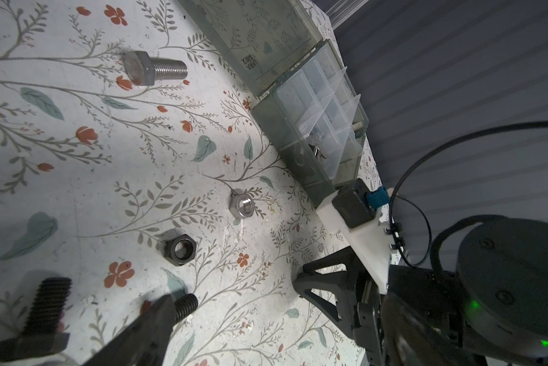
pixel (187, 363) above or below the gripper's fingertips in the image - below
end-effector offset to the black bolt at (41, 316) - left 4.7 inches, down 0.6 inches, forward 0.3 inches
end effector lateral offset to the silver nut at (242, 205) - left 1.4 inches
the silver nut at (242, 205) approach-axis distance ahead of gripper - 5.0 inches
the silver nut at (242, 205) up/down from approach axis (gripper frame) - down 1.1 inches
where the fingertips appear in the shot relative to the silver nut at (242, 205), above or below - below
